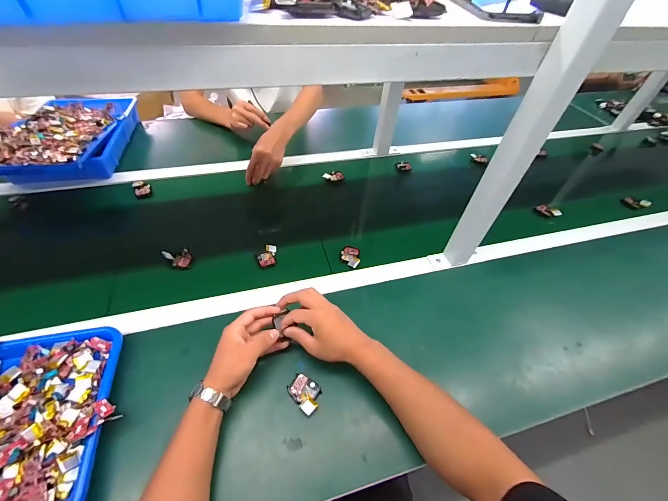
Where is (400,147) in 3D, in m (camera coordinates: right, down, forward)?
(0.200, -0.310, 0.905)

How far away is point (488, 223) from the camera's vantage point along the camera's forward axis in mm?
550

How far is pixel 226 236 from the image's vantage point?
2.692ft

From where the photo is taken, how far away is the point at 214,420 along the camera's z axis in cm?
39.0

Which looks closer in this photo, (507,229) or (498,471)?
(498,471)

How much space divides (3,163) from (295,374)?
736mm

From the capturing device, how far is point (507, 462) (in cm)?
35.5

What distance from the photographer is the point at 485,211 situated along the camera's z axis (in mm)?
535

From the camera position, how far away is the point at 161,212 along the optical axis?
0.732 metres

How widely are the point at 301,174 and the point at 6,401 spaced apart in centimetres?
70.0

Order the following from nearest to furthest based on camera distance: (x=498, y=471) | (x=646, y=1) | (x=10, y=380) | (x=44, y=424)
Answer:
(x=498, y=471) < (x=44, y=424) < (x=10, y=380) < (x=646, y=1)

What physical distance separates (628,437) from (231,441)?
1.322m

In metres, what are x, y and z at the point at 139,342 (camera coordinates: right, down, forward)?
(-0.307, 0.145, 0.475)

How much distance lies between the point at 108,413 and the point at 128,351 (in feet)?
0.309

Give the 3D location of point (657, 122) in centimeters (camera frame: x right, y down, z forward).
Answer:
(113.4, -44.8, 105.5)

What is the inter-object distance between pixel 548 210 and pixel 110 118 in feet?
3.759

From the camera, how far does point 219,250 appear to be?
81.4cm

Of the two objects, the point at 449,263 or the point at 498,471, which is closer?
the point at 498,471

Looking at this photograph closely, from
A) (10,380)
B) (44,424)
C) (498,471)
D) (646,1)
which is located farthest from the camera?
(646,1)

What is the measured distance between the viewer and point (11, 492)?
0.339 meters

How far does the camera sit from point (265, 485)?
392mm

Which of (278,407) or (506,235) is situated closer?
(278,407)

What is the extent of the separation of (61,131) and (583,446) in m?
1.783
